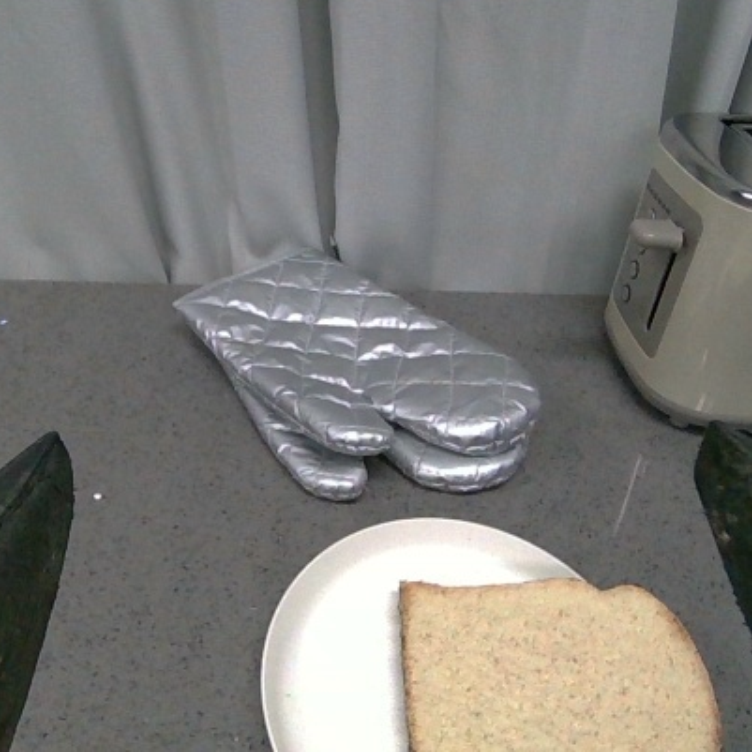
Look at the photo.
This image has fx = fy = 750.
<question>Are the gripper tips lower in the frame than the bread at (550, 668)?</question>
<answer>no</answer>
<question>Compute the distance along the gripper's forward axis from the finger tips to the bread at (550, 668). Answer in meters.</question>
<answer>~0.143 meters</answer>
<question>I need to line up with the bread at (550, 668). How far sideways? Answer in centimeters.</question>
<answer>right 10.7 centimeters</answer>
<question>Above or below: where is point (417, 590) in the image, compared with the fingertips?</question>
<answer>below</answer>
